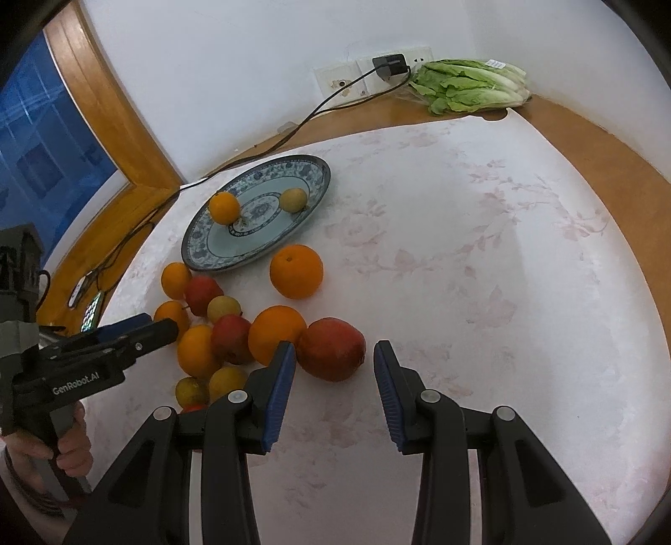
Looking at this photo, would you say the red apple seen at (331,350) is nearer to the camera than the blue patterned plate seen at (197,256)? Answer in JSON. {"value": true}
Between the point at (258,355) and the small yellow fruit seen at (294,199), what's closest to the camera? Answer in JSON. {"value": "point at (258,355)"}
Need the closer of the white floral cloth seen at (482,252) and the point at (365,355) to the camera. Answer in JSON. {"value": "point at (365,355)"}
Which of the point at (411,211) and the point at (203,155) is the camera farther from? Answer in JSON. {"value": "point at (203,155)"}
